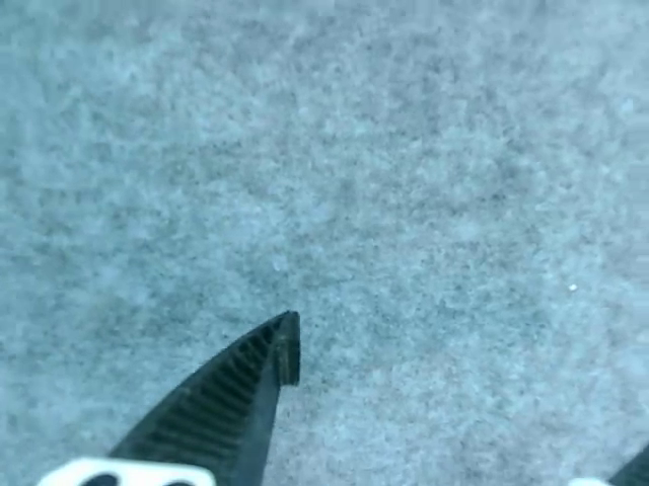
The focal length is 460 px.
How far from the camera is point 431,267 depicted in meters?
0.127

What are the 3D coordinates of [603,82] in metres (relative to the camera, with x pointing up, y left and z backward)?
(0.045, -0.075, -0.128)

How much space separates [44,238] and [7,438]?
5.5cm

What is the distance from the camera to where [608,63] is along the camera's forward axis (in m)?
0.128

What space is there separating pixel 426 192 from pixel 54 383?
0.364 ft

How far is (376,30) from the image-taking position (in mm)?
122

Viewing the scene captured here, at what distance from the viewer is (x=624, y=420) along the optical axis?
13.5 centimetres

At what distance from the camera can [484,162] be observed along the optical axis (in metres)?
0.126

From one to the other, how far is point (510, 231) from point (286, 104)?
0.232 ft

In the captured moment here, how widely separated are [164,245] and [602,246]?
0.121 metres

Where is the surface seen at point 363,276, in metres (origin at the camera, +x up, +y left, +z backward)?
(-0.009, -0.007, -0.125)

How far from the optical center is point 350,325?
0.413 feet

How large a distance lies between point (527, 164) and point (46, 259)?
5.14 inches

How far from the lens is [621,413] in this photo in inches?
5.31

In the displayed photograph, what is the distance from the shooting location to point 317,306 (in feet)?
0.410

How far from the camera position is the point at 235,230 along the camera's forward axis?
12.2cm

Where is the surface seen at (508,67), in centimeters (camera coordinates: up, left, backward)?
(4.8, -4.7, -12.6)

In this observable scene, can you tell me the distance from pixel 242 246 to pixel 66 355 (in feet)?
0.176
